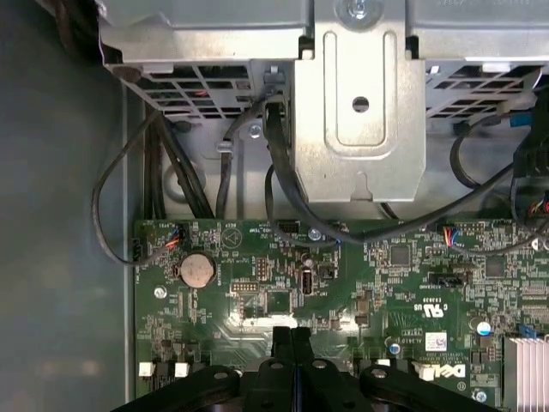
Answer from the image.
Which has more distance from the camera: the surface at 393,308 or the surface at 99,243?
The surface at 393,308, it's more distant.
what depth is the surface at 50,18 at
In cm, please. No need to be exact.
About 13 centimeters from the camera.
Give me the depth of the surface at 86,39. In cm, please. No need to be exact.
The camera is 14 centimeters from the surface at 86,39.
